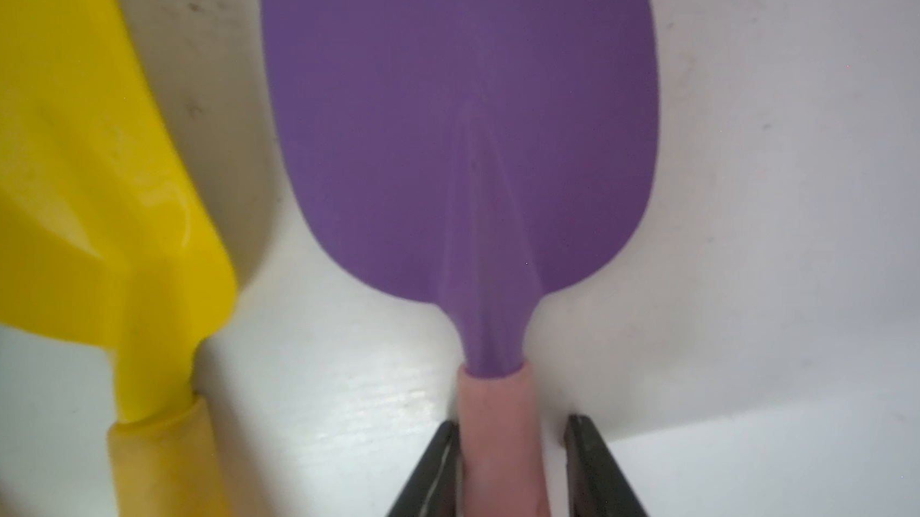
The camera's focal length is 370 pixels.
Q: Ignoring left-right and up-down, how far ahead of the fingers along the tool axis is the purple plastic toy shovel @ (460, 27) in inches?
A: ~0.8 in
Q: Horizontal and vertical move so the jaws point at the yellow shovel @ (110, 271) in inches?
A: left by 3.4 in / up by 1.8 in
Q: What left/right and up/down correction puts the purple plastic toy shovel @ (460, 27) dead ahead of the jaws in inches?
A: left by 0.4 in / up by 3.5 in
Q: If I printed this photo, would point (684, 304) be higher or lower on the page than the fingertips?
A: higher
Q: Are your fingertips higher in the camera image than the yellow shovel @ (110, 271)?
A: no
